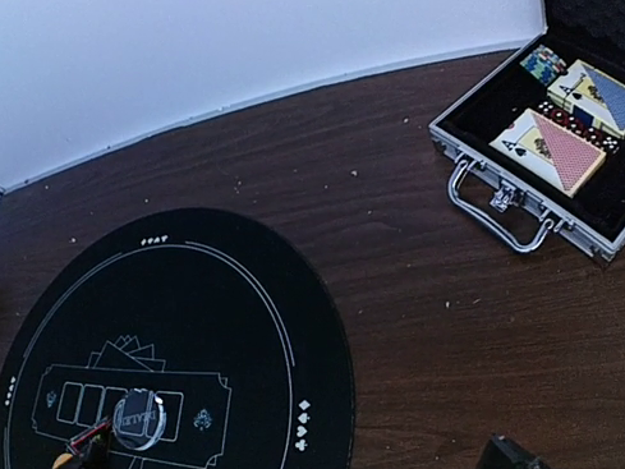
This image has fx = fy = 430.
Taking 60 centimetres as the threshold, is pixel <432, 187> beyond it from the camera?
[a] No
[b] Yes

a

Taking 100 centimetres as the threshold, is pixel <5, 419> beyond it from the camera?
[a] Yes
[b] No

b

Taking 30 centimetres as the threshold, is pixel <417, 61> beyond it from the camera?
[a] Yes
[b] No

a

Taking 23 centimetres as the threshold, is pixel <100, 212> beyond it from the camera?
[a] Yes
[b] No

a

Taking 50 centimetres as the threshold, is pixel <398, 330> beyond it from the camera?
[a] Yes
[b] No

b

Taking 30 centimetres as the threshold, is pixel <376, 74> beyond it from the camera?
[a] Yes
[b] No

a

